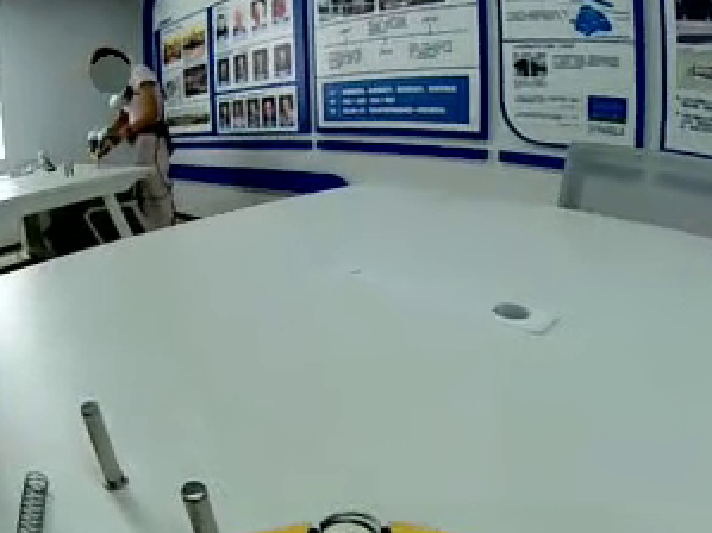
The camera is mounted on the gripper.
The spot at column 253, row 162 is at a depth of 364.9 cm.
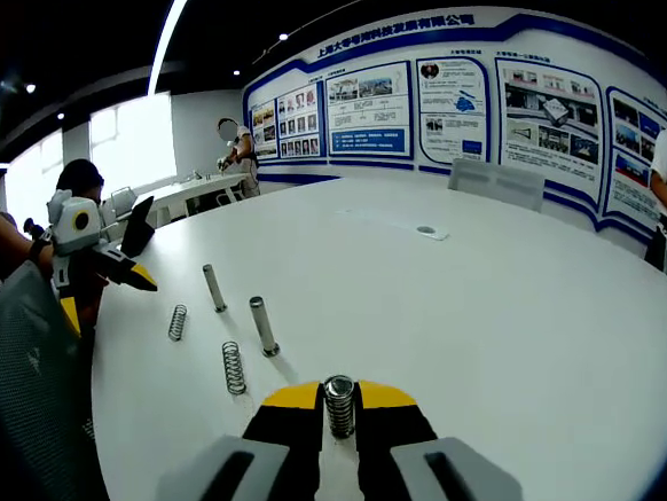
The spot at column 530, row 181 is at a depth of 68.3 cm.
